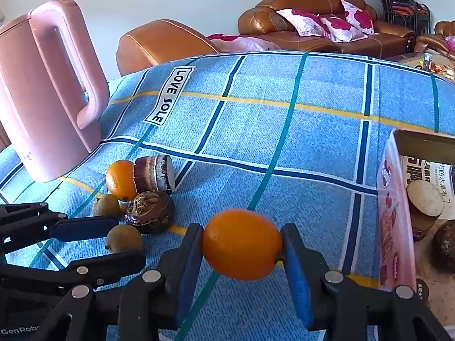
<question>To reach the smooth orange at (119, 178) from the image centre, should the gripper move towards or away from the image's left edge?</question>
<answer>towards</answer>
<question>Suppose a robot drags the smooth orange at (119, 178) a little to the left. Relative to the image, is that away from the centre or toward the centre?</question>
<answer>away from the centre</answer>
